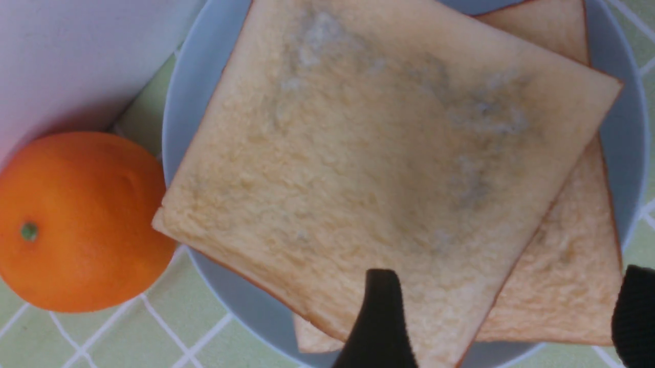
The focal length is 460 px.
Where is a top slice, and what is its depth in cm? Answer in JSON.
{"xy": [378, 154], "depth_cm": 14.5}
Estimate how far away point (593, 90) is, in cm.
12.9
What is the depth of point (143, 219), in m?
0.196
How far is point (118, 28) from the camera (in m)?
0.197
